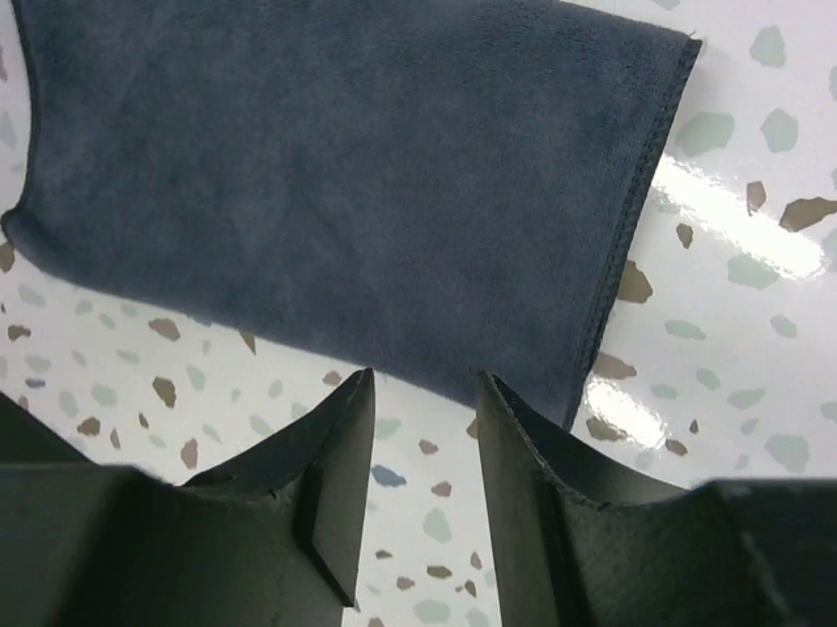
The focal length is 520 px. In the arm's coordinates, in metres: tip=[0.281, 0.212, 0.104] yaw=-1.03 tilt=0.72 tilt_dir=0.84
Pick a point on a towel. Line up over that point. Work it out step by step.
Towel: at (390, 186)
Going straight down, the gripper lands at: (477, 321)
Error right in the picture ≈ -0.041 m
Error up in the picture ≈ 0.061 m
Picture right, in the arm's axes = (cos(yaw), sin(yaw)) = (cos(-1.03), sin(-1.03)) = (0.515, -0.857)
Picture up, in the arm's axes = (-sin(yaw), cos(yaw)) = (0.857, 0.515)
Move = error right × picture right + error up × picture up = -0.041 × (0.515, -0.857) + 0.061 × (0.857, 0.515) = (0.031, 0.067) m
Target = tip + move = (0.281, 0.212) + (0.031, 0.067) = (0.312, 0.279) m
Length of the move = √(0.031² + 0.067²) = 0.074 m
Already lined up (within 0.02 m)? 0.074 ≥ 0.02, so no
